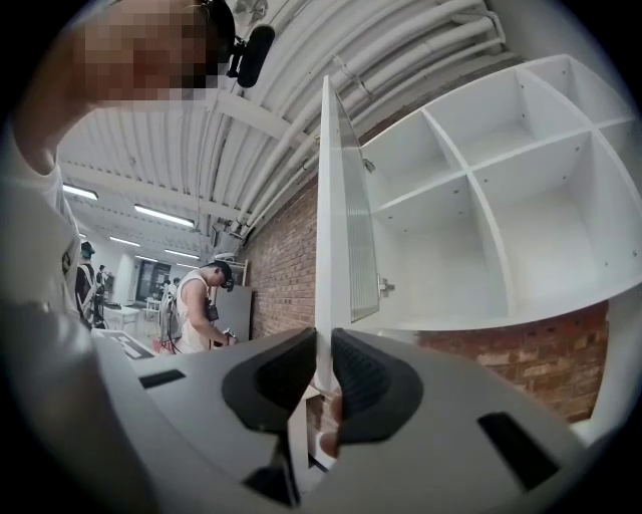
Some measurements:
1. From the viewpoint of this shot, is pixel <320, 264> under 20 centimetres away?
Yes
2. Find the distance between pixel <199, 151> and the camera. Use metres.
1.315 metres
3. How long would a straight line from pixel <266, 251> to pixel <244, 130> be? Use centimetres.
150.1 centimetres
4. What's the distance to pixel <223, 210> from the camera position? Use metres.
2.461 metres
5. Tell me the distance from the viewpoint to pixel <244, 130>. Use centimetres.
120.5 centimetres
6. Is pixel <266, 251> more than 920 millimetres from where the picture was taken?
Yes
